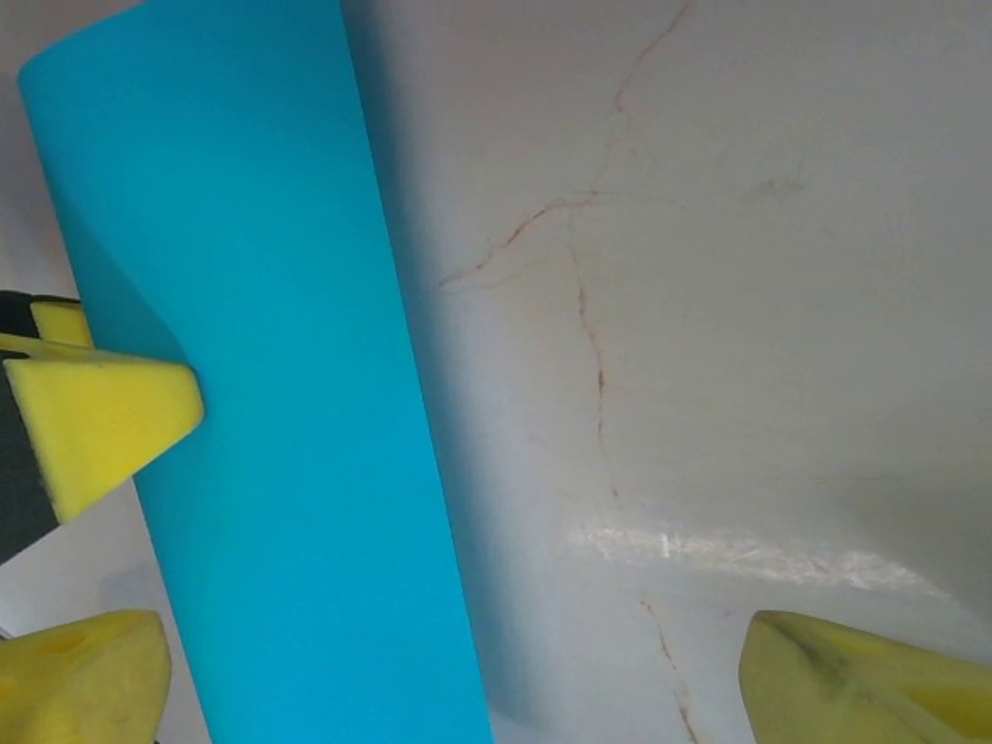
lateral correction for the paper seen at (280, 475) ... left
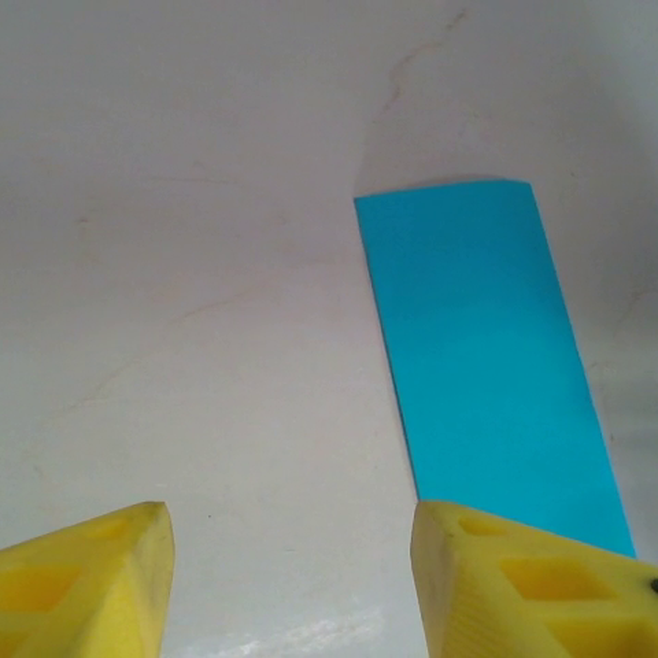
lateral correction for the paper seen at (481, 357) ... right
